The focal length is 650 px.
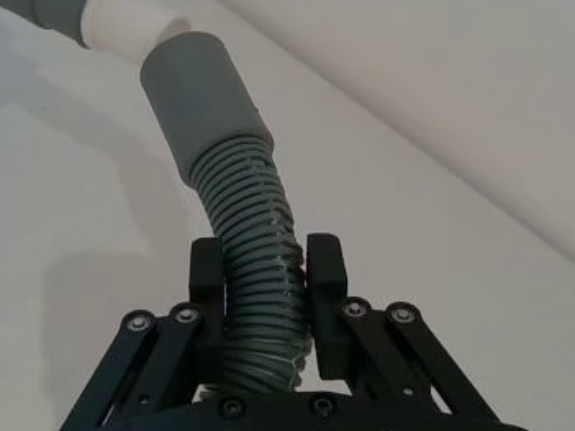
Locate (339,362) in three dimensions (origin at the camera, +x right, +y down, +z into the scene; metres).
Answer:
(0.012, 0.035, 0.155)

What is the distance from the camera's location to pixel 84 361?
0.907 feet

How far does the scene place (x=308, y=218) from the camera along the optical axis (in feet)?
1.179

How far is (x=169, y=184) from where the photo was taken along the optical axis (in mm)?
346

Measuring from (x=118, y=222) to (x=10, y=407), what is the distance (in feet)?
0.343

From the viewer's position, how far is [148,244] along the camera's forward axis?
12.63 inches

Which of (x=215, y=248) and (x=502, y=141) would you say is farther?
(x=502, y=141)

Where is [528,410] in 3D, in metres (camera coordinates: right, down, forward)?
(0.118, 0.096, 0.328)

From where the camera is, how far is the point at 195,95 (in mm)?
179

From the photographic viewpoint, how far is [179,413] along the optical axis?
11.2cm

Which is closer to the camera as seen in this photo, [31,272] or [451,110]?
[31,272]

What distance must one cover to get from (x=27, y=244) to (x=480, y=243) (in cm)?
25.2

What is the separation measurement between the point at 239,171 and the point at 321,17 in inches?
11.80

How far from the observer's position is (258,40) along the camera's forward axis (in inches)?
17.29

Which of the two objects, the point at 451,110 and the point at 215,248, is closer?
the point at 215,248

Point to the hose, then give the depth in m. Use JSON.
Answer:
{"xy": [256, 256], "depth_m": 0.165}

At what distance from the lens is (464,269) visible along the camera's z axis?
14.54 inches

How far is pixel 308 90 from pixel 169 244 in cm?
15.5
